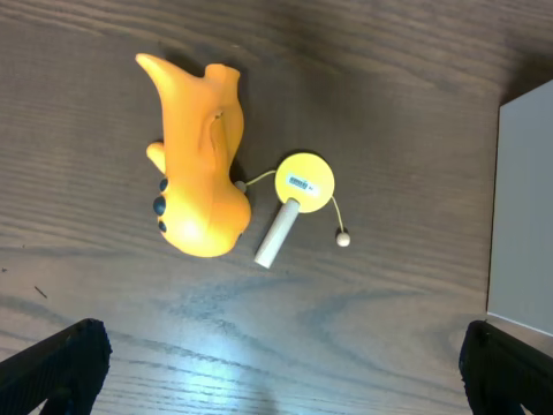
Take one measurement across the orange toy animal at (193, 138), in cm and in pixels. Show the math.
Actual span ≈ 12.9 cm
Opposite edges: (188, 74), (204, 256)
Span in the image = sqrt((204 - 188)^2 + (256 - 74)^2) = 183 px
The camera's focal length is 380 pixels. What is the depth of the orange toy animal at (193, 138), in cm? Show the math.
Depth = focal length * actual span / span in the image = 380 * 12.9 / 183 = 26.8 cm
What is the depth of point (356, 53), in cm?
33.3
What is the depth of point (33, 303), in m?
0.304
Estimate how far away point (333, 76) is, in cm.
33.0
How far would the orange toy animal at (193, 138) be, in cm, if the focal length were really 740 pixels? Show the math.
Depth = focal length * actual span / span in the image = 740 * 12.9 / 183 = 52.2 cm
